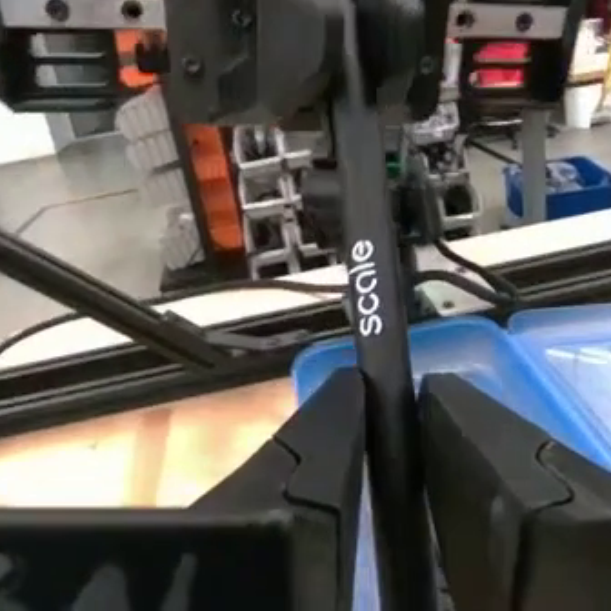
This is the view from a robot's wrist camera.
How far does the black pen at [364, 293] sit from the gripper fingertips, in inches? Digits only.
0.8
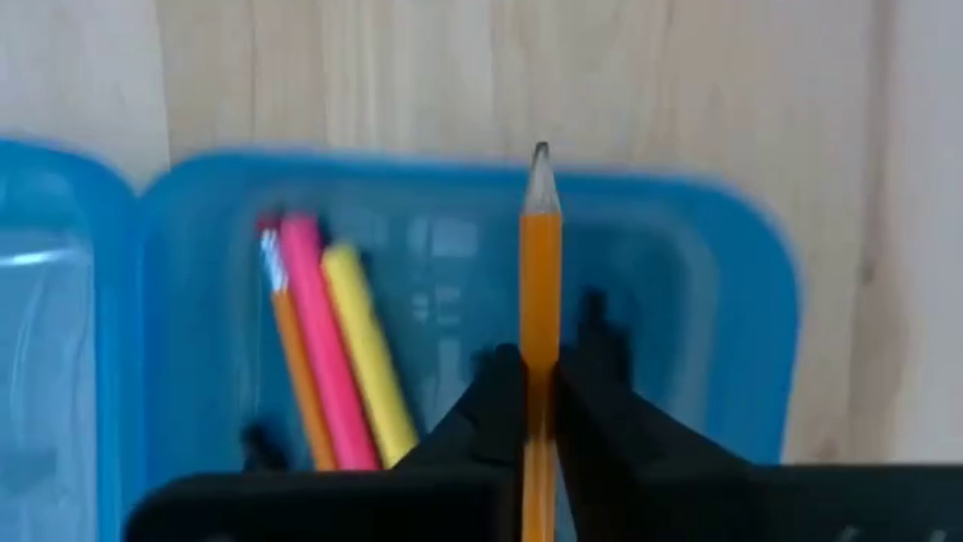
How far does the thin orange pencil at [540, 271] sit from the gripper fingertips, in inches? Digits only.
1.1
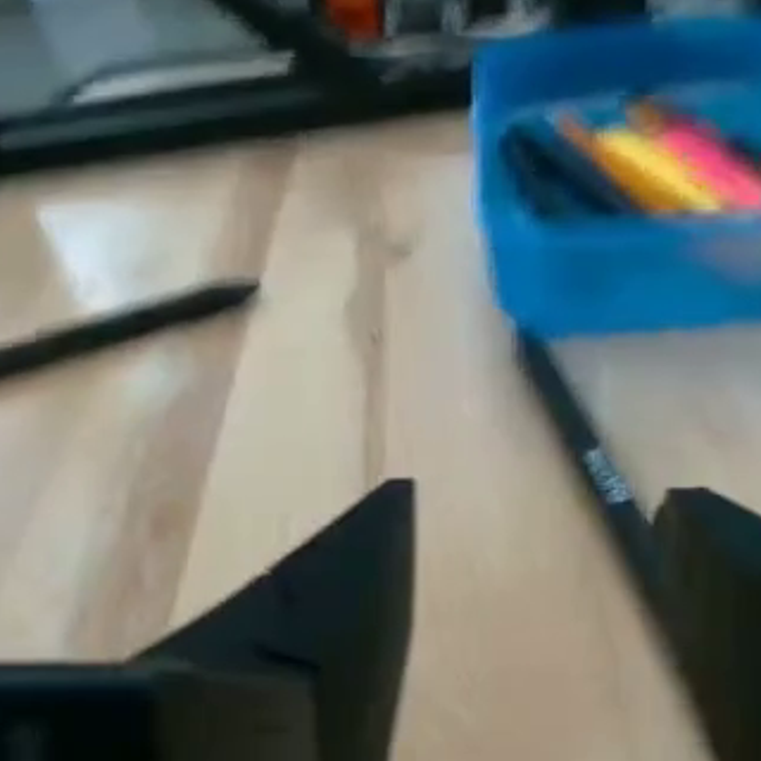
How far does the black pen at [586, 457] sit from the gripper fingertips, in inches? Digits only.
3.4
